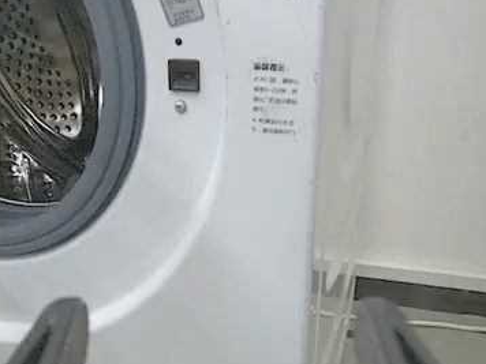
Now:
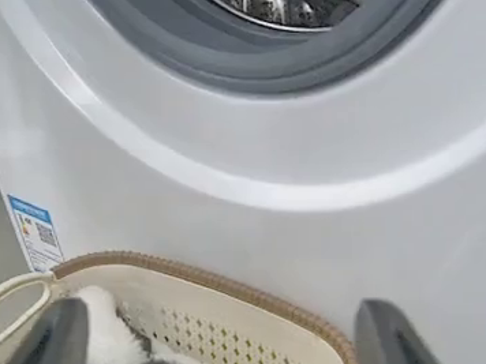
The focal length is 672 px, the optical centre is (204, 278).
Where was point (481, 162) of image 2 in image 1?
[162, 292]
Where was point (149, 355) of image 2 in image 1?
out of view
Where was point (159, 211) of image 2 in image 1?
out of view
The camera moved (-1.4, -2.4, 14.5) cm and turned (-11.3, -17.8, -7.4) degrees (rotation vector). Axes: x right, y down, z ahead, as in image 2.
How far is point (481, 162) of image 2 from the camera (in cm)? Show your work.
Match in image 1: (162, 292)
Lens distortion: small
Without the rotation = (162, 292) rotated by (11.3, 17.8, 7.4) degrees = (383, 164)
Parallax in x = 383 − 481 = -98 px
Pixels from centre = 383 − 204 = 179 px
Depth = (focal length × move right − pixels from centre × move ahead) ÷ parallax = (672 × (-1.4) − 179 × 14.5) ÷ (-98) = (-940.8 − 2595.5) ÷ (-98) = -3536.3 ÷ (-98) = 36.1 cm
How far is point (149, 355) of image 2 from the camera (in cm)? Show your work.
Match in image 1: out of view, so can't triangulate
Depth by eye ≈ 55.6 cm
